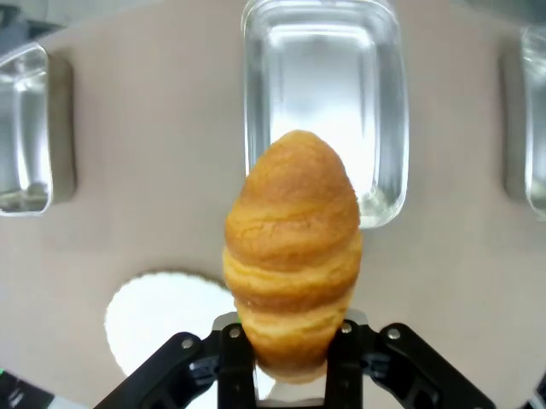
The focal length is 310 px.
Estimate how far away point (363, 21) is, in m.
0.23
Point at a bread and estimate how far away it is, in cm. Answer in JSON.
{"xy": [292, 230], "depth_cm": 8.7}
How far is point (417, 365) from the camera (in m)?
0.08
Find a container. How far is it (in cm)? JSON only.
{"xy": [320, 76], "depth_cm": 26.6}
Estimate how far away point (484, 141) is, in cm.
26.5
